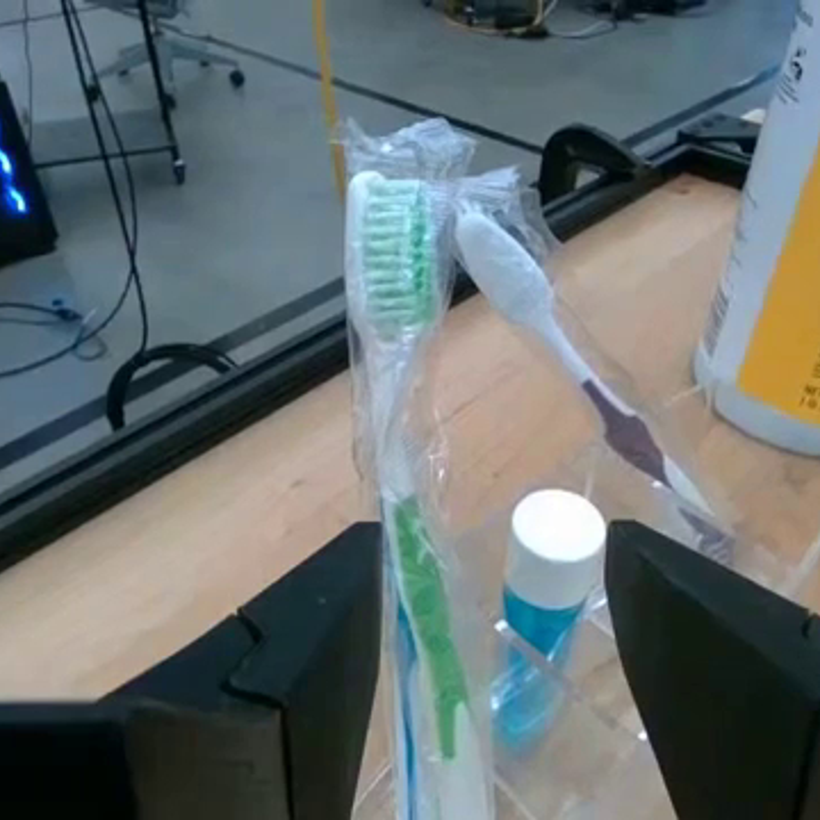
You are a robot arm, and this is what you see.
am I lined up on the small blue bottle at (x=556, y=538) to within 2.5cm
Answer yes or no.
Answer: no
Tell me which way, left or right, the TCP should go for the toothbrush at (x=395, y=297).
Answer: left
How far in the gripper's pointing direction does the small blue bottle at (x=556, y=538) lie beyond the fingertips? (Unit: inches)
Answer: 2.3in
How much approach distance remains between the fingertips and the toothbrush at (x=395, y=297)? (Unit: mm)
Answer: 42mm
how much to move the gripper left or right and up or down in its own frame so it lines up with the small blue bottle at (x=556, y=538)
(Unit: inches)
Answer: 0.8in right; 1.2in down
